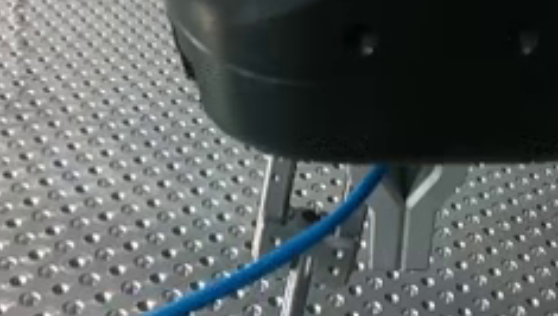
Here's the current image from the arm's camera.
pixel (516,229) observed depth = 17.5 in
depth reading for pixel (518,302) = 15.1 in
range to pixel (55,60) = 21.5 in
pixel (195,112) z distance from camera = 20.1 in
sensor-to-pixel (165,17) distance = 25.2 in
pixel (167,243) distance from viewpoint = 15.3 in
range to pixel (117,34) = 23.5 in
